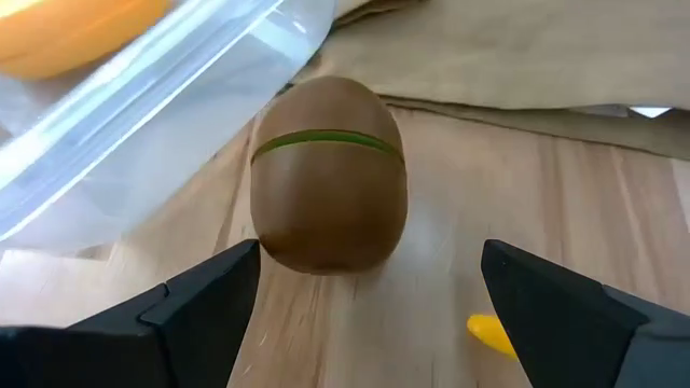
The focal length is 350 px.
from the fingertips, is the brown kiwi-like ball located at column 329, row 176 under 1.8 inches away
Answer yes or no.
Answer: yes
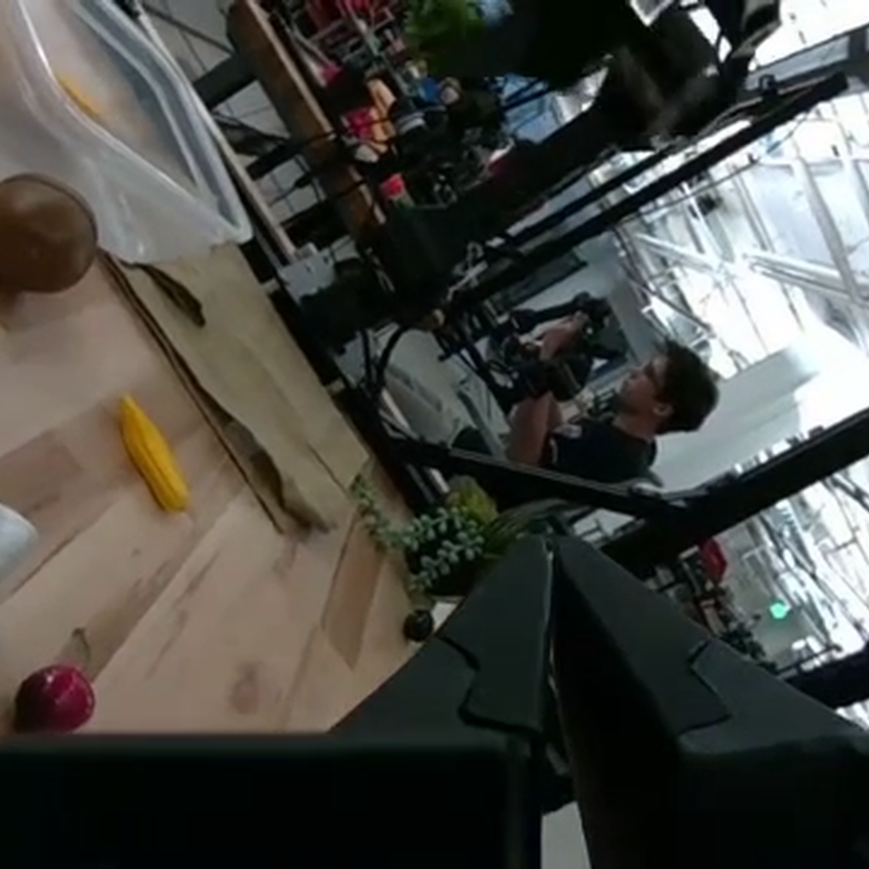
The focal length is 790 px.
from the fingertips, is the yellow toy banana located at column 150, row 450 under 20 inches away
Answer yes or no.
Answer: yes
